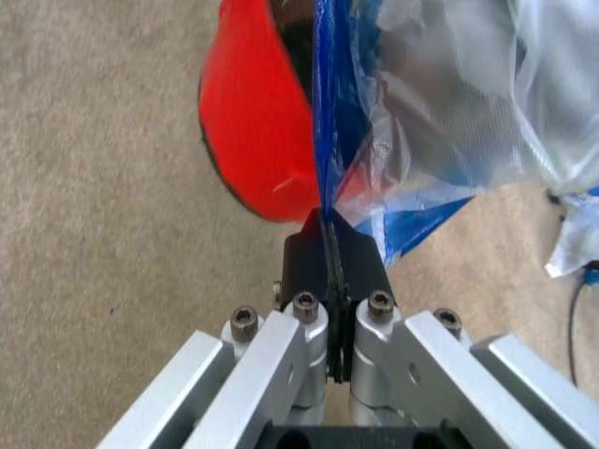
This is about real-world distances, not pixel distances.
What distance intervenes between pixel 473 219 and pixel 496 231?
76 mm

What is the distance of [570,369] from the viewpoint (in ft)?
2.41

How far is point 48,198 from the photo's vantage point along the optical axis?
34.7cm

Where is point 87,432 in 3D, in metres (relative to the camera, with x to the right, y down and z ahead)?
(-0.216, 0.156, 0.311)

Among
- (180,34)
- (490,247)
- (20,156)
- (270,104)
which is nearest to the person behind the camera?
(270,104)

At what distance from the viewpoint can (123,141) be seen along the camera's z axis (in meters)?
0.40

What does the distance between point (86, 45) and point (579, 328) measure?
44.88 inches

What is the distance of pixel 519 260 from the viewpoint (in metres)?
0.72

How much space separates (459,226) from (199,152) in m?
0.54

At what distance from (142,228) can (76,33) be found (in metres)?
0.23

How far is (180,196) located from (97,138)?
0.11 meters

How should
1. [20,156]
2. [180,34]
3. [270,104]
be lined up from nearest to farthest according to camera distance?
[270,104]
[20,156]
[180,34]

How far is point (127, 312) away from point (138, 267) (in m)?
0.04

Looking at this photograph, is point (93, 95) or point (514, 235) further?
point (514, 235)

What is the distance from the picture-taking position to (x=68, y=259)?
0.34 metres

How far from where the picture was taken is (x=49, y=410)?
30.3 cm

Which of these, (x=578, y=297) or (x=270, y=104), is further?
(x=578, y=297)

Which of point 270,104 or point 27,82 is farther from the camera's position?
point 27,82

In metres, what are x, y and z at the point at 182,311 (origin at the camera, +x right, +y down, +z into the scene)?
(-0.143, 0.077, 0.380)

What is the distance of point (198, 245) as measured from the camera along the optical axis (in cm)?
41.0

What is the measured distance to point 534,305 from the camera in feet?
2.35

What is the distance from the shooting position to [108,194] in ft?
1.23

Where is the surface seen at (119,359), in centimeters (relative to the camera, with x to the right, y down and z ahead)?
(-19.9, 10.9, 33.9)
